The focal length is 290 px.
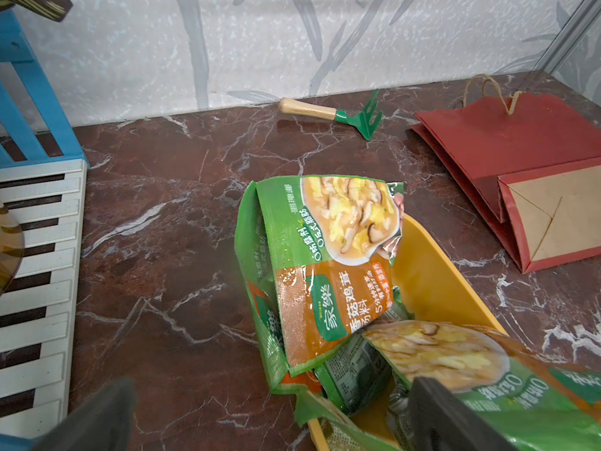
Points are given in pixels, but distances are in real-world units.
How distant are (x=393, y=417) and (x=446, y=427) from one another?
15.0 cm

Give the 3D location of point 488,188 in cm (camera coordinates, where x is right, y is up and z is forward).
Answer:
(23.5, 4.4, 39.7)

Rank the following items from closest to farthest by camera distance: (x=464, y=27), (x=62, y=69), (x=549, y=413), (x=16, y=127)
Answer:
1. (x=549, y=413)
2. (x=16, y=127)
3. (x=62, y=69)
4. (x=464, y=27)

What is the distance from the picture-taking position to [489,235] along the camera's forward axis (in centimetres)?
39.1

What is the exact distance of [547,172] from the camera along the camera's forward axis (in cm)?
39.1

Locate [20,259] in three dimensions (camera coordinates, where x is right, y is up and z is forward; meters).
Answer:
(-0.257, -0.029, 0.239)

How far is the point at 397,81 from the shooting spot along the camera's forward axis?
2.021ft

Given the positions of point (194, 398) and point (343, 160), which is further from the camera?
point (343, 160)

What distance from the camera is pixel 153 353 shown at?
0.24 meters

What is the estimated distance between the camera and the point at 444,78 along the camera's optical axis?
628mm

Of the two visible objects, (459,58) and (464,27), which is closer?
(464,27)

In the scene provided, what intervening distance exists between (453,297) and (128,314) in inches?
11.36

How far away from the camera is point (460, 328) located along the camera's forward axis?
0.701 feet

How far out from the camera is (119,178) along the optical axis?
33.9 centimetres

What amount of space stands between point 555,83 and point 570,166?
1.383 ft

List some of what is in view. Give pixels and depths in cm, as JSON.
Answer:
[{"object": "red bag", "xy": [522, 151], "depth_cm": 47.4}, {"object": "yellow tray", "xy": [436, 276], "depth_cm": 27.4}]

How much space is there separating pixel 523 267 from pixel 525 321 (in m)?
0.06

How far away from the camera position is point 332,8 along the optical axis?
0.46 metres
